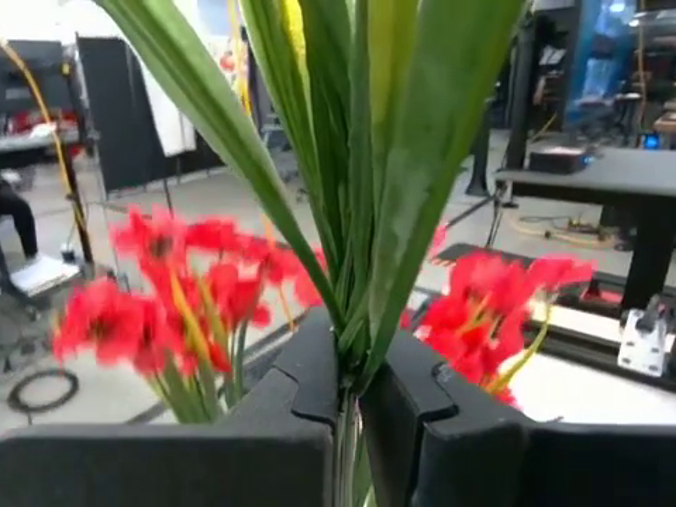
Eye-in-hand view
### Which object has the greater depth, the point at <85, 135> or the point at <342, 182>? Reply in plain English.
The point at <85, 135> is the farther one.

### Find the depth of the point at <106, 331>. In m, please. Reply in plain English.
The depth is 0.174 m.

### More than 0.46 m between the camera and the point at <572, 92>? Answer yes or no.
Yes.

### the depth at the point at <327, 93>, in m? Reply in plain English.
I'd estimate 0.081 m.

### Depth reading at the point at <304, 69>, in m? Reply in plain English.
The camera is 0.080 m from the point at <304, 69>.

